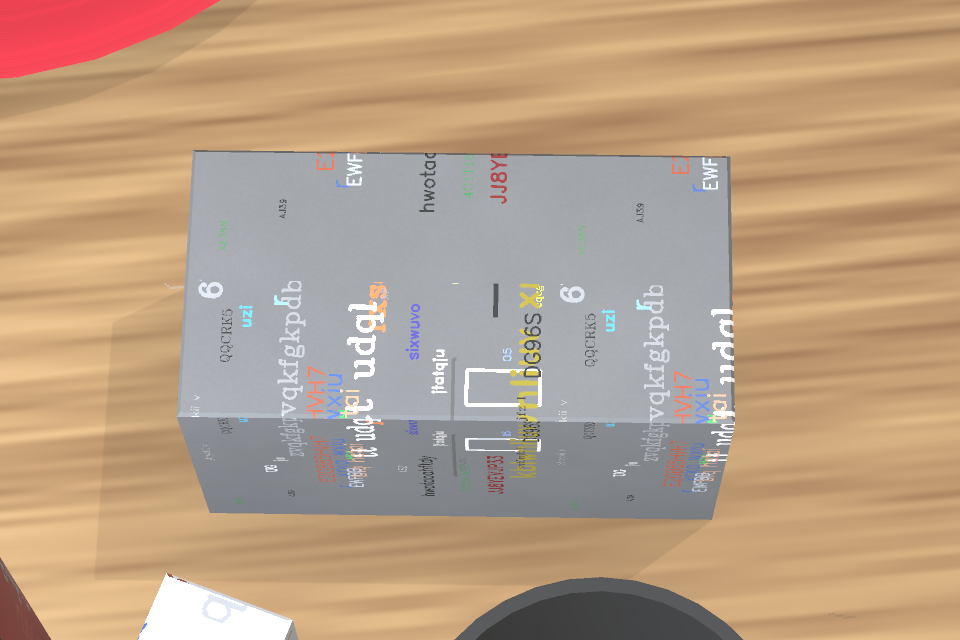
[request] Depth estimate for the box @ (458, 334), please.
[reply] Close to 59.6 cm.
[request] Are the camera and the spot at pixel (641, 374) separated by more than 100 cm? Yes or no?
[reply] No.
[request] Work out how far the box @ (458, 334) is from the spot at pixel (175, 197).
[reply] Somewhere around 12.2 cm.
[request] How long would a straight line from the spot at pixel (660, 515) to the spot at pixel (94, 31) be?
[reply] About 18.9 cm.
